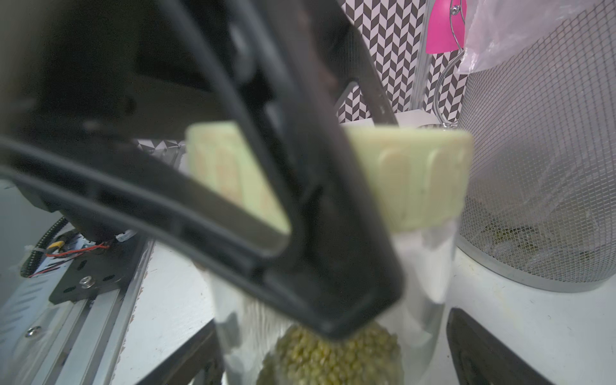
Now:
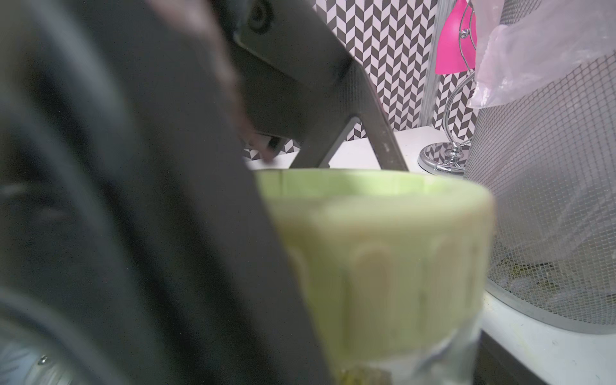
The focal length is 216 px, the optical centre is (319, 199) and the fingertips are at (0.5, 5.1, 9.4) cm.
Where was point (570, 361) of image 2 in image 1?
[545, 316]
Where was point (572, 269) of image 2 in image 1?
[550, 230]
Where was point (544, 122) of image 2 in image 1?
[528, 84]
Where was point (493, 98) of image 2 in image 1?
[480, 63]
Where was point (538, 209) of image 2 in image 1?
[520, 172]
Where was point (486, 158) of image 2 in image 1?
[473, 127]
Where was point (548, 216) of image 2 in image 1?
[529, 178]
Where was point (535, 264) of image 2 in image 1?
[516, 227]
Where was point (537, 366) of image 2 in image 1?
[514, 322]
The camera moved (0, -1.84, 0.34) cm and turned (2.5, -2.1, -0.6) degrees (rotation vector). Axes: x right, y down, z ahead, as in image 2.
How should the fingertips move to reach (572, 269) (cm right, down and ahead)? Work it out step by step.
In image 1: (550, 230)
Lens distortion: small
Without the rotation = (550, 230) rotated by (-2.5, 2.1, 0.6) degrees = (569, 244)
Parallax in y = 244 - 269 = -25 px
Pixels from centre = 244 - 199 = 45 px
Depth = (focal length × move down - pixels from centre × move ahead) / parallax = (216 × (-1.84) - 45 × 0.34) / (-25) = (-397.44 - 15.3) / (-25) = -412.74 / (-25) = 16.5 cm
Right of the camera ≈ 19.3 cm
Down from the camera ≈ 5.0 cm
From the fingertips = (right, down, depth) - fingertips = (19.3, 5.0, 16.5) - (0.5, 5.1, 9.4) = (18.8, -0.1, 7.1) cm
Between the fingers? no
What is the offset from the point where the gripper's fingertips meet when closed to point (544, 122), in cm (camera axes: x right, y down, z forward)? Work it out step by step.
In image 1: (528, 84)
Lens distortion: small, but non-square pixels can throw off triangulation
Depth by eye ≈ 14.5 cm
Right of the camera ≈ 15.1 cm
Down from the camera ≈ -4.9 cm
From the fingertips = (right, down, depth) - fingertips = (15.1, -4.9, 14.5) - (0.5, 5.1, 9.4) = (14.6, -10.0, 5.1) cm
Between the fingers? no
